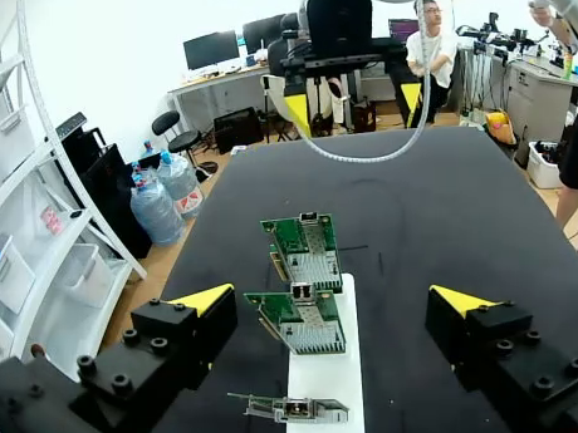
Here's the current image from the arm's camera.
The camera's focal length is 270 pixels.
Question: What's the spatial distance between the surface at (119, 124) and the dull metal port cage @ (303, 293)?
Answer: 89 inches

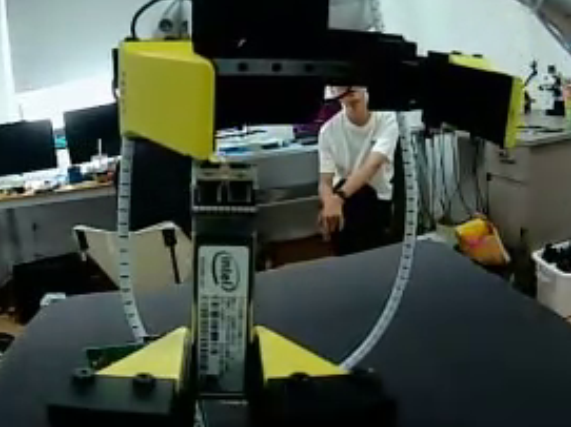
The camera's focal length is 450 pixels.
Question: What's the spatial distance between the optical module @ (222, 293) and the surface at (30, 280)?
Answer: 108 inches

